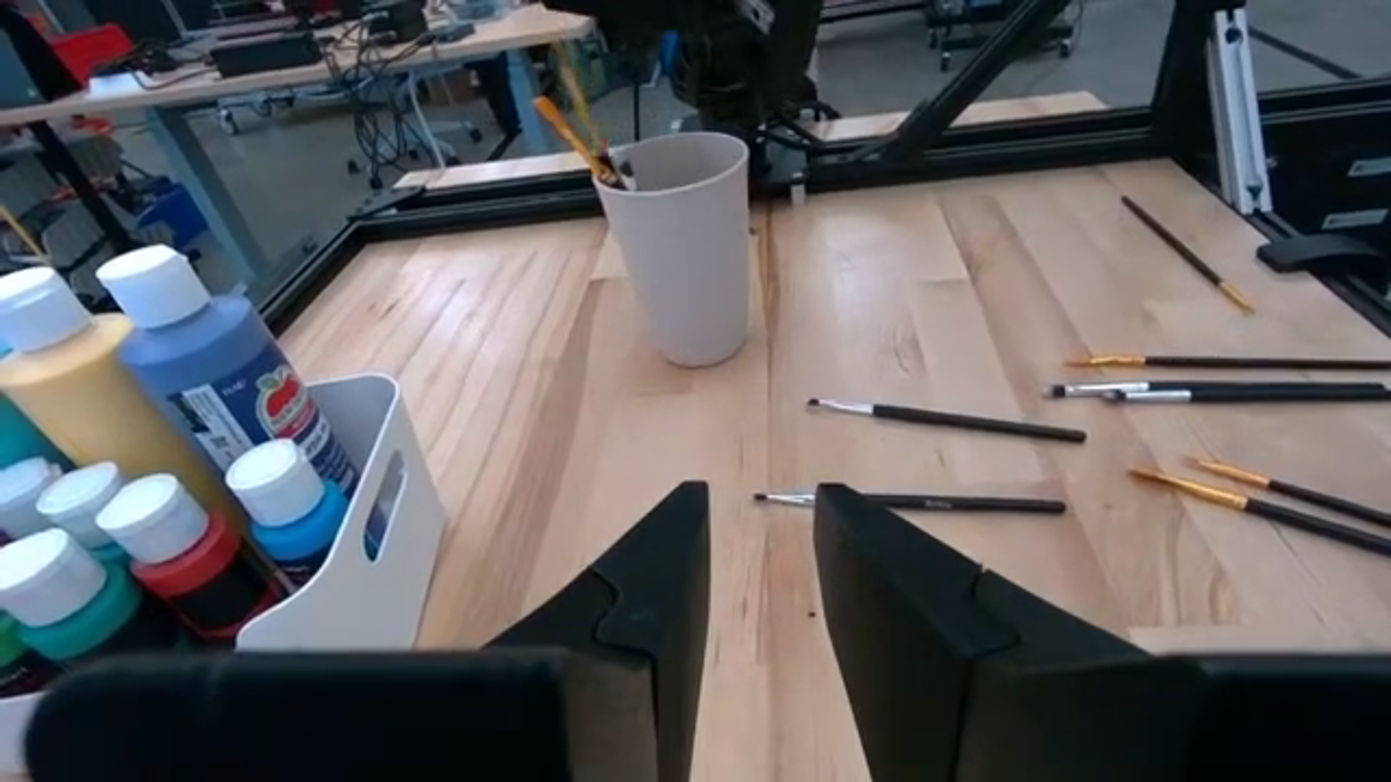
- How much distance separates the camera from the white cup? No need to be exact.
- Approximately 368 mm.
- Any idea how wide the white cup is? No need to be exact.
- 69 mm wide.
- Figure out the length of the white cup. No need to be exact.
- Roughly 131 mm.
